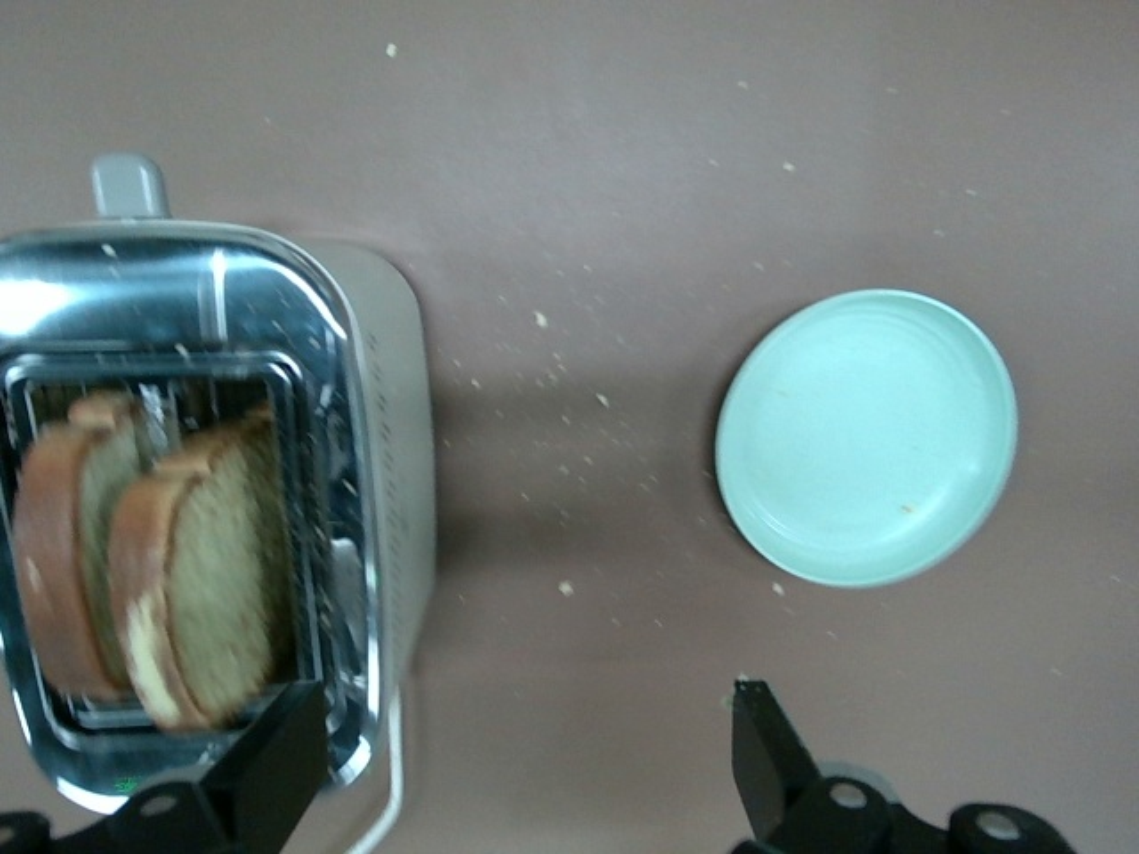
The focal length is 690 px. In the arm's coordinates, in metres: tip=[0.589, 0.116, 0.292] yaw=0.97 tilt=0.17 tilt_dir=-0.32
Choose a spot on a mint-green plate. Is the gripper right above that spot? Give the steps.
Mint-green plate: pixel (867, 431)
Where the gripper would land: (537, 418)
Gap right in the picture ≈ 0.223 m
Gap up in the picture ≈ -0.016 m
Picture right, in the arm's axes = (cos(yaw), sin(yaw)) = (cos(0.97), sin(0.97)) = (0.565, 0.825)
Picture up, in the arm's axes = (-sin(yaw), cos(yaw)) = (-0.825, 0.565)
Move = gap right * picture right + gap up * picture up = 0.223 * (0.565, 0.825) + (-0.016) * (-0.825, 0.565) = (0.139, 0.175) m
Target = tip + move = (0.589, 0.116) + (0.139, 0.175) = (0.728, 0.291) m
Distance to move = sqrt(0.139^2 + 0.175^2) = 0.223 m
Lined up (within 0.02 m)? 0.223 >= 0.02, so no
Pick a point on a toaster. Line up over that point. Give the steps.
Toaster: pixel (219, 321)
Where the gripper would land: (537, 418)
Gap right in the picture ≈ -0.113 m
Gap up in the picture ≈ 0.083 m
Picture right, in the arm's axes = (cos(yaw), sin(yaw)) = (cos(0.97), sin(0.97)) = (0.565, 0.825)
Picture up, in the arm's axes = (-sin(yaw), cos(yaw)) = (-0.825, 0.565)
Move = gap right * picture right + gap up * picture up = -0.113 * (0.565, 0.825) + 0.083 * (-0.825, 0.565) = (-0.132, -0.046) m
Target = tip + move = (0.589, 0.116) + (-0.132, -0.046) = (0.457, 0.070) m
Distance to move = sqrt((-0.132)^2 + (-0.046)^2) = 0.140 m
Lined up already (within 0.02 m)? 0.140 >= 0.02, so no
